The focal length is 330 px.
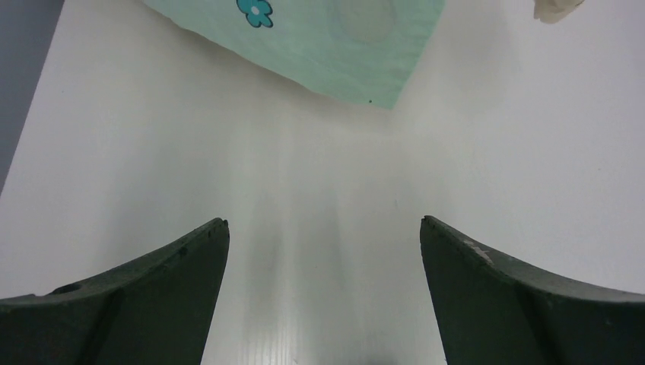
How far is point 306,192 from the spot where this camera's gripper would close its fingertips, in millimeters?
108

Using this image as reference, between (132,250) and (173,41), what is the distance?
0.20 m

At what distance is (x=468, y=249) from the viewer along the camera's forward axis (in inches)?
4.11

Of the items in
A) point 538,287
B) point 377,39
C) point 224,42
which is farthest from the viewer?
point 224,42

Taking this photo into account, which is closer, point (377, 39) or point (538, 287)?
point (538, 287)

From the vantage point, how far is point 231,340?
0.720 feet

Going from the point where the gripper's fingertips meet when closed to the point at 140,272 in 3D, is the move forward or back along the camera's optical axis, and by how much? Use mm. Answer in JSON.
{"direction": "back", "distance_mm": 64}

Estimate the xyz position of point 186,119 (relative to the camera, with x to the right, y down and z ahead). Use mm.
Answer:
(-120, -54, 278)

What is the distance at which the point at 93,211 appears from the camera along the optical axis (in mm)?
250

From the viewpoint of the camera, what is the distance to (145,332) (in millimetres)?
81

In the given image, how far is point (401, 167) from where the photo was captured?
26.4cm

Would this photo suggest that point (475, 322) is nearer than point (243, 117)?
Yes

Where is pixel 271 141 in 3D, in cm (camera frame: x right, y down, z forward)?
(-4.7, -3.4, 27.1)

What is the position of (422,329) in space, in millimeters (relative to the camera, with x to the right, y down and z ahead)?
(64, 99, 222)

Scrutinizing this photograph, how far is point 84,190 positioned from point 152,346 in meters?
0.23

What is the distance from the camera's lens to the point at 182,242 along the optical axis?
110mm

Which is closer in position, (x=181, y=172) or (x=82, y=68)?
(x=181, y=172)

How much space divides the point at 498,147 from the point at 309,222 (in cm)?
16.8

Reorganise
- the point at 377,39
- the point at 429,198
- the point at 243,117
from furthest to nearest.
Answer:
the point at 243,117 > the point at 429,198 > the point at 377,39

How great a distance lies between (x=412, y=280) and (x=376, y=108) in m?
0.14

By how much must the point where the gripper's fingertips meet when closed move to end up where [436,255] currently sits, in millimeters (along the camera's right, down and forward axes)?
(44, 9, -24)

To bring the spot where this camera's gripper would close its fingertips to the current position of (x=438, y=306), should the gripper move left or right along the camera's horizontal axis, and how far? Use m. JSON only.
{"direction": "right", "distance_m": 0.044}

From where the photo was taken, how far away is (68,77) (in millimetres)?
293

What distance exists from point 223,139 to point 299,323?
0.511 feet

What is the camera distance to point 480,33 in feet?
1.03

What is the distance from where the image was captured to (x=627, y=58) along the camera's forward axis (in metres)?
0.30

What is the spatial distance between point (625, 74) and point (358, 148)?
257mm
